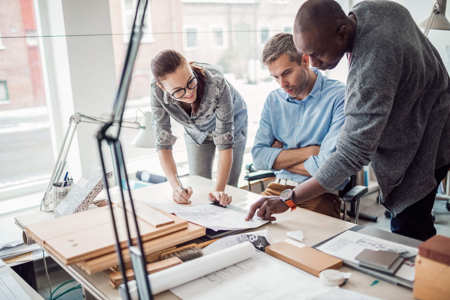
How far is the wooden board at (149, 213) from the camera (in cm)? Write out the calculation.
Opposite edges: (118, 203), (173, 221)
True span ≈ 20.1 cm
Span in pixels = √((173 − 118)² + (221 − 203)²) = 58 px
Focal length ≈ 350 px
Distance = focal length × true span / span in pixels = 350 × 20.1 / 58 = 121.3 cm
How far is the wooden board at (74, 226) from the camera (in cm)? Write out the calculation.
Opposite edges: (28, 236), (123, 212)
True span ≈ 33.2 cm
Span in pixels = √((123 − 28)² + (236 − 212)²) = 98 px
Distance = focal length × true span / span in pixels = 350 × 33.2 / 98 = 118.6 cm
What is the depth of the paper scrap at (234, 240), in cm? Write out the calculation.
Opposite edges: (202, 251), (272, 240)
True span ≈ 23.1 cm
Span in pixels = √((272 − 202)² + (251 − 240)²) = 71 px
Distance = focal length × true span / span in pixels = 350 × 23.1 / 71 = 113.9 cm
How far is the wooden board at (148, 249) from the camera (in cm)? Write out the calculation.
Opposite edges: (83, 269), (203, 227)
True span ≈ 37.9 cm
Span in pixels = √((203 − 83)² + (269 − 227)²) = 127 px
Distance = focal length × true span / span in pixels = 350 × 37.9 / 127 = 104.4 cm
